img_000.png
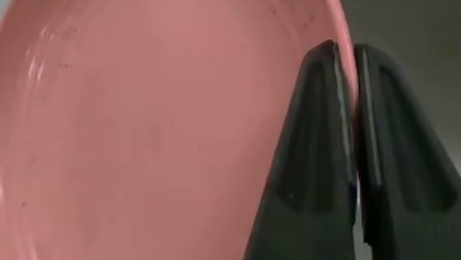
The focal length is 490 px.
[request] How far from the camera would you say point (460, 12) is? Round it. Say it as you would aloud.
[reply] seventy-one centimetres
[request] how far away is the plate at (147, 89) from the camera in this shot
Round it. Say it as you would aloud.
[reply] nineteen centimetres
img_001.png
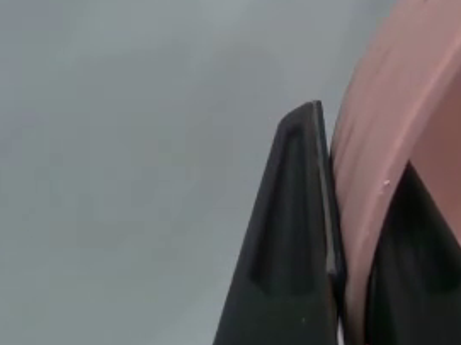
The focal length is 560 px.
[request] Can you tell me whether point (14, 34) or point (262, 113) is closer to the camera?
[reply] point (14, 34)
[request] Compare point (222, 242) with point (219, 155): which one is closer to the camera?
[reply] point (219, 155)
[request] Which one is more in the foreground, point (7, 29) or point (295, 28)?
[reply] point (7, 29)
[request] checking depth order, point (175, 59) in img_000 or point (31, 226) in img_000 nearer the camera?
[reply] point (175, 59) in img_000
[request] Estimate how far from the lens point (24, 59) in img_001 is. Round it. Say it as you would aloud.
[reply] eighteen centimetres
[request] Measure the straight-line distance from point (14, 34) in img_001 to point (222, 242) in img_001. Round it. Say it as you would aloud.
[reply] sixteen centimetres
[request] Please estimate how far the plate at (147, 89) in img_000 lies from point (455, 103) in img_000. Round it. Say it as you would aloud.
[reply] forty-eight centimetres
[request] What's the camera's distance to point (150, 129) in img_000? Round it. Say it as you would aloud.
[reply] nineteen centimetres
